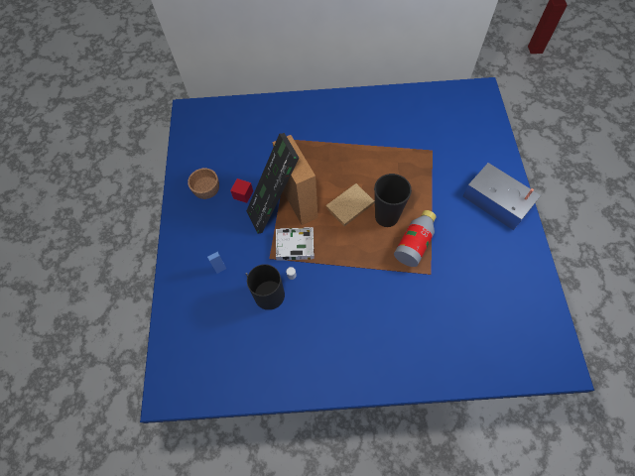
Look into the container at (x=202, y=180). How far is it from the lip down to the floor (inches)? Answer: 1.1
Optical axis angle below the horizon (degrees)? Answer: 64
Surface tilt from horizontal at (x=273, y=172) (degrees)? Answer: 63
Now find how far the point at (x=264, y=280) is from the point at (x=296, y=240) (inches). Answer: 4.5
